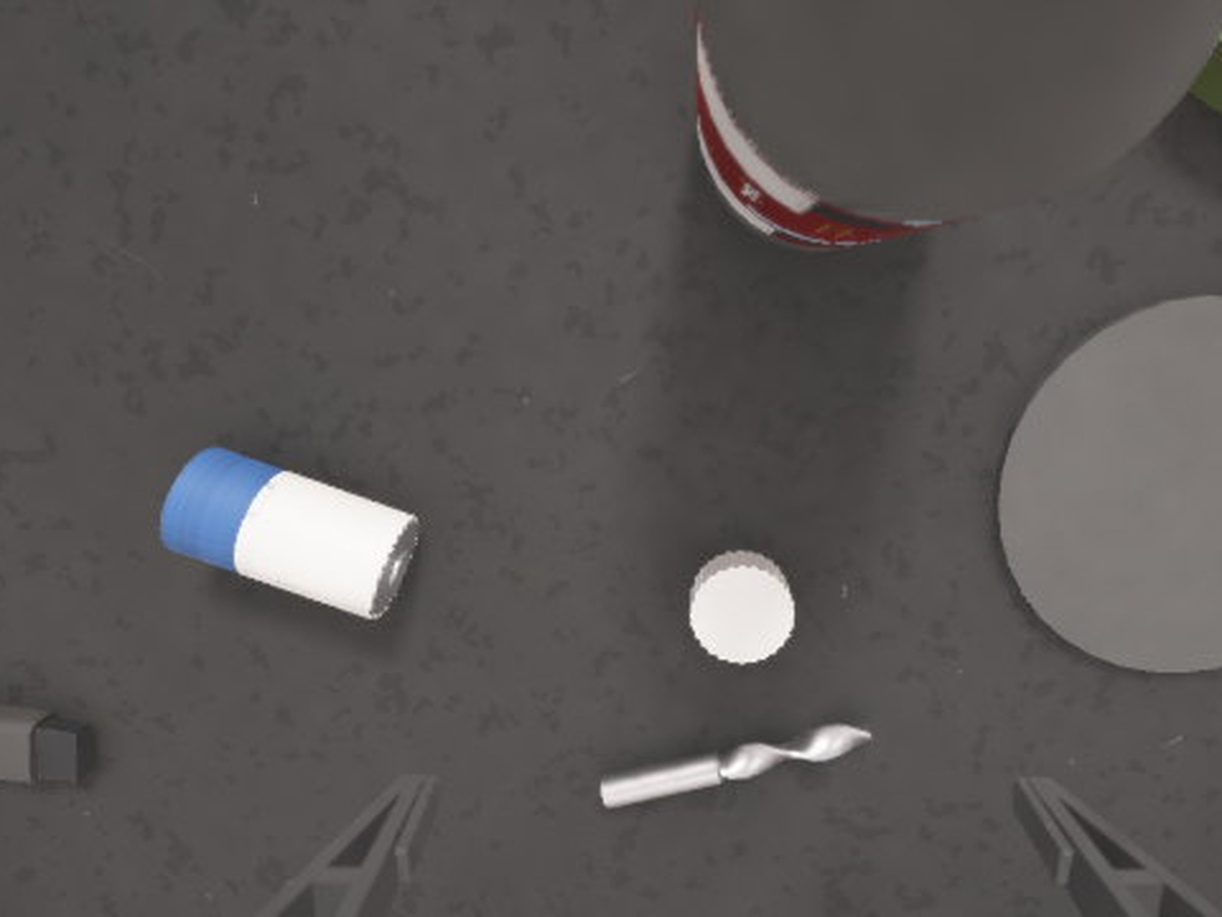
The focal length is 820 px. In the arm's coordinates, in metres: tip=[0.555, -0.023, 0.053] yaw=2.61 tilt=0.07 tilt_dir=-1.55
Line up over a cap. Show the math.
Cap: at (742, 607)
Going straight down, the gripper lands at: (716, 605)
Gap right in the image ≈ 0.006 m
Gap up in the image ≈ 0.000 m
Image right, in the arm's axes = (cos(yaw), sin(yaw)) = (cos(2.61), sin(2.61)) = (-0.862, 0.507)
Image up, in the arm's axes = (-sin(yaw), cos(yaw)) = (-0.507, -0.862)
Move = gap right * image right + gap up * image up = 0.006 * (-0.862, 0.507) + 0.000 * (-0.507, -0.862) = (-0.005, 0.003) m
Goal = tip + move = (0.555, -0.023) + (-0.005, 0.003) = (0.550, -0.020) m
Length of the move = sqrt((-0.005)^2 + 0.003^2) = 0.006 m
Already lined up (within 0.02 m)? 0.006 < 0.02, so yes
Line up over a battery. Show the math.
Battery: at (288, 531)
Going straight down, the gripper lands at: (716, 605)
Gap right in the image ≈ -0.096 m
Gap up in the image ≈ 0.021 m
Image right, in the arm's axes = (cos(yaw), sin(yaw)) = (cos(2.61), sin(2.61)) = (-0.862, 0.507)
Image up, in the arm's axes = (-sin(yaw), cos(yaw)) = (-0.507, -0.862)
Move = gap right * image right + gap up * image up = -0.096 * (-0.862, 0.507) + 0.021 * (-0.507, -0.862) = (0.072, -0.067) m
Goal = tip + move = (0.555, -0.023) + (0.072, -0.067) = (0.627, -0.090) m
Length of the move = sqrt(0.072^2 + (-0.067)^2) = 0.098 m
Already lined up (within 0.02 m)? 0.098 >= 0.02, so no
